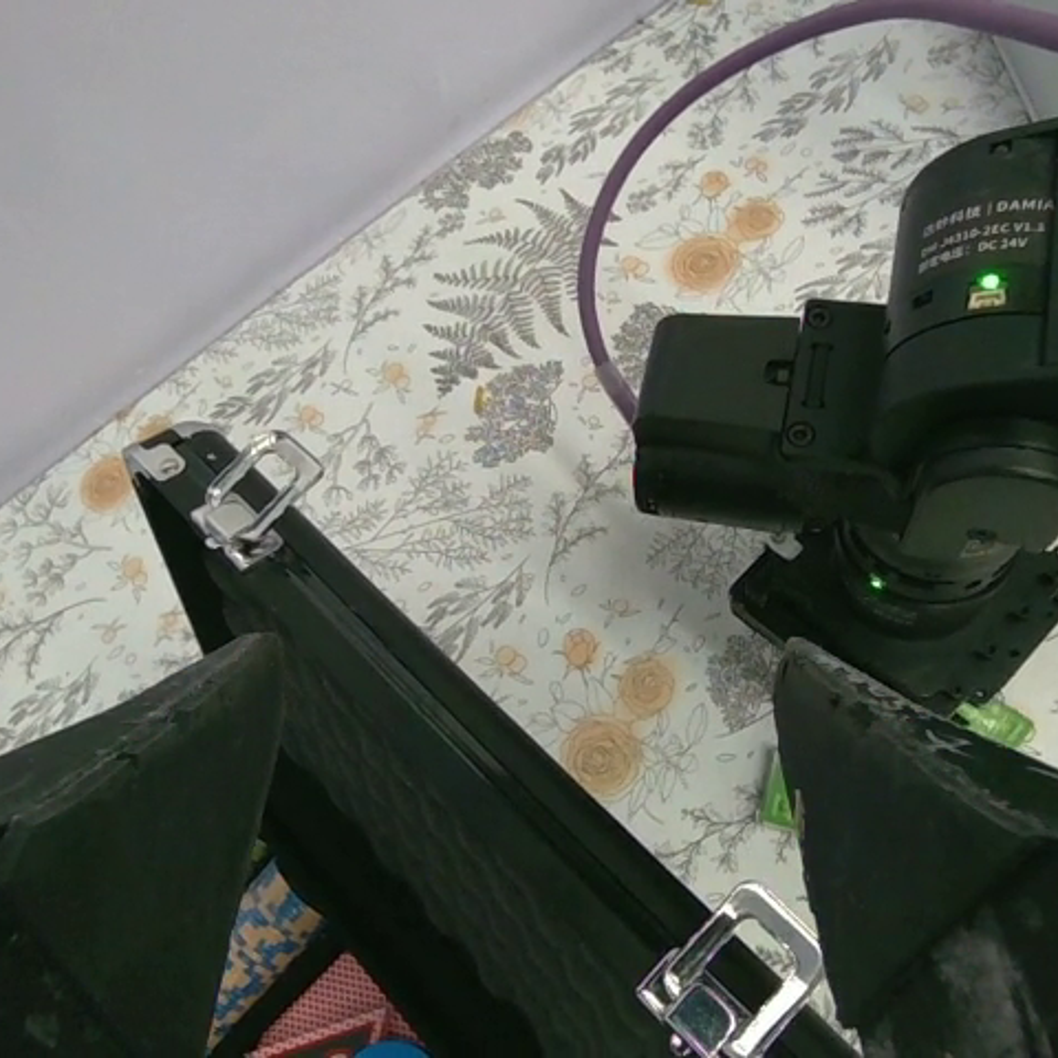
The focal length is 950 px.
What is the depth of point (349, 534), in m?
0.54
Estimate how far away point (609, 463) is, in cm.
51.7
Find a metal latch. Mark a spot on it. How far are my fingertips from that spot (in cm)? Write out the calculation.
Where the fingertips would meet: at (521, 658), depth: about 14.9 cm
Metal latch: at (236, 527), depth: about 27.6 cm
Forward = object depth - fingertip depth = 27.6 - 14.9 = 12.7 cm
Right of the fingertips: about -8.5 cm
Down from the fingertips: about -2.2 cm
Distance = sqrt(forward^2 + right^2 + down^2) = sqrt(12.7^2 + (-8.5)^2 + (-2.2)^2) = 15.4 cm
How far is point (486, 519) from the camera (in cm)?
52.1
